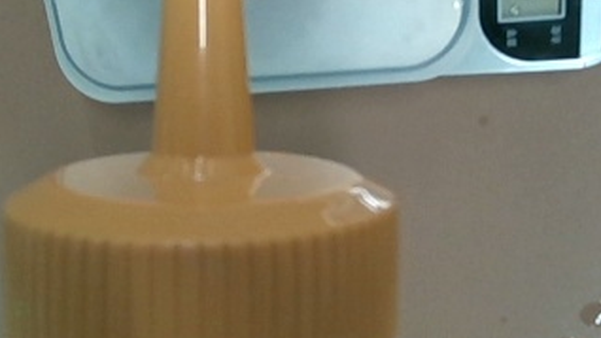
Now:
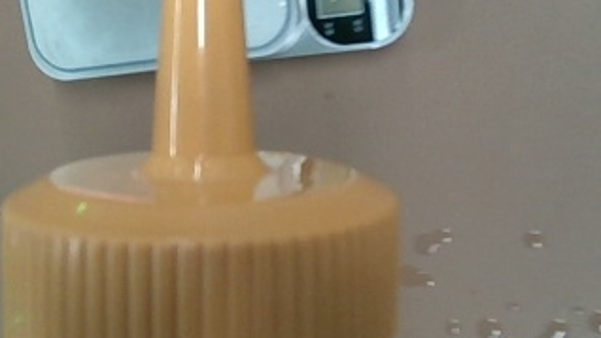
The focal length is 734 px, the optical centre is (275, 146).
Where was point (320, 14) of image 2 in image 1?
[501, 16]
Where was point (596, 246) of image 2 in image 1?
out of view
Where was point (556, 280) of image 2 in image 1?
out of view
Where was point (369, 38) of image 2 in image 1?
[572, 54]
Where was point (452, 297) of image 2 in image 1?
out of view
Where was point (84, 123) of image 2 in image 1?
[125, 144]
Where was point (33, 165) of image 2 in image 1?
hidden
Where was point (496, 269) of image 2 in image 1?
out of view
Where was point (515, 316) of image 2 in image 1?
out of view
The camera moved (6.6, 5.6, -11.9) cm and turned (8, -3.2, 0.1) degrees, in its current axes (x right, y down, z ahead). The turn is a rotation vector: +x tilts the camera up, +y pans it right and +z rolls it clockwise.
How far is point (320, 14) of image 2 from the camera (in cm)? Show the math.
In image 1: (501, 16)
Lens distortion: small
With the camera's turn undone = (501, 16) rotated by (-8, 3.2, -0.1) degrees = (543, 118)
Shift in x = 543 - 320 = 223 px
Pixels from centre = 543 - 275 = 268 px
Depth = (focal length * move right - pixels from centre * move ahead) / shift = (734 * 6.6 - 268 * (-11.9)) / 223 = (4844.4 - (-3189.2)) / 223 = 8033.6 / 223 = 36.0 cm
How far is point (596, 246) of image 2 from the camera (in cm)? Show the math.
In image 1: out of view, so can't triangulate
Depth by eye: about 37.7 cm
